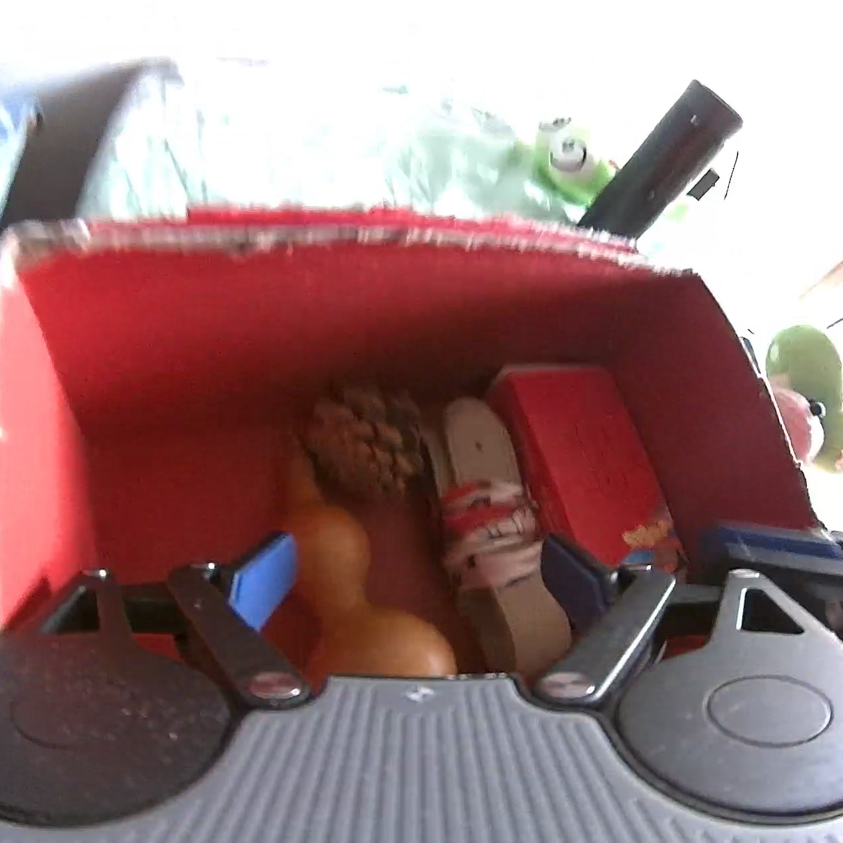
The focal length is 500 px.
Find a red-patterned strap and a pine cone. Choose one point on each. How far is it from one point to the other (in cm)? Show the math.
Red-patterned strap: pixel (489, 510), depth ≈ 22.0 cm
Pine cone: pixel (366, 443), depth ≈ 20.7 cm
Offset in the image plane ≈ 6.2 cm
Depth offset = 22.0 − 20.7 = 1.3 cm
Distance = √(offset in the image plane² + depth offset²) = √(6.2² + 1.3²) = 6.3 cm
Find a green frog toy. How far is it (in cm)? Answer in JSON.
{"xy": [569, 160], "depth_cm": 42.0}
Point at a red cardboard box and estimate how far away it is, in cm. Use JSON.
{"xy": [76, 390], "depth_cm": 15.0}
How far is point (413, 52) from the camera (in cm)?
42.8
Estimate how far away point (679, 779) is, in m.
0.040
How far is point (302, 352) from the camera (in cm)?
18.3
